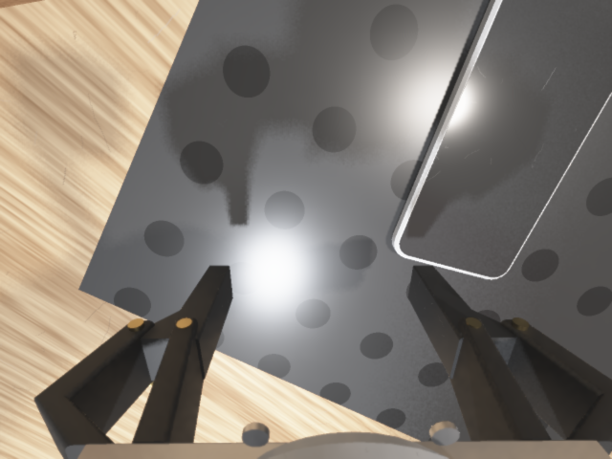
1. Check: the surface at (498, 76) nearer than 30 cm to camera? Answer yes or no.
yes
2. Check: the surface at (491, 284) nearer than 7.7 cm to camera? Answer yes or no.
no
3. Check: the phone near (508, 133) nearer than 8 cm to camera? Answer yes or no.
no
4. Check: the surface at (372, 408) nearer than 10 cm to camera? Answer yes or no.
no
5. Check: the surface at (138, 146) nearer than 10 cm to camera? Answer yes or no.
no
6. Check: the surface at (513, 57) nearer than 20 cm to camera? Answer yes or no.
yes
